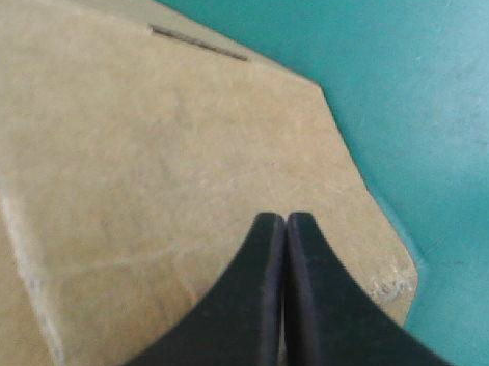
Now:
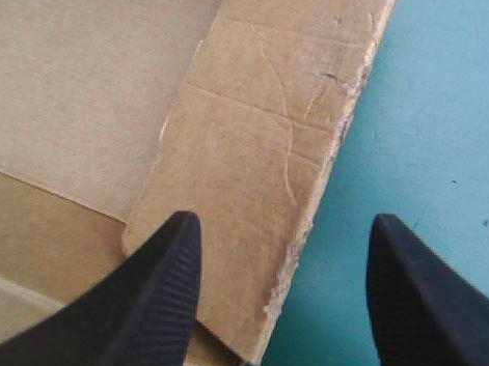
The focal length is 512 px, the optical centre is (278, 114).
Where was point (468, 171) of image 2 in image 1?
out of view
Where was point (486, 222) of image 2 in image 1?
out of view
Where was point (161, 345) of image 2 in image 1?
on the gripper
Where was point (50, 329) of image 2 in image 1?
on the gripper
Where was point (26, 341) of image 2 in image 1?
on the gripper
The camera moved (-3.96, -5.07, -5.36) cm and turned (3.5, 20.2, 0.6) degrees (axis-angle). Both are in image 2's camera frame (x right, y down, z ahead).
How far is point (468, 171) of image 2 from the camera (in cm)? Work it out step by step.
Match in image 1: out of view, so can't triangulate
Depth by eye: about 29.6 cm
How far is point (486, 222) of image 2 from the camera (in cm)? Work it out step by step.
Match in image 1: out of view, so can't triangulate
Depth by eye: about 29.2 cm
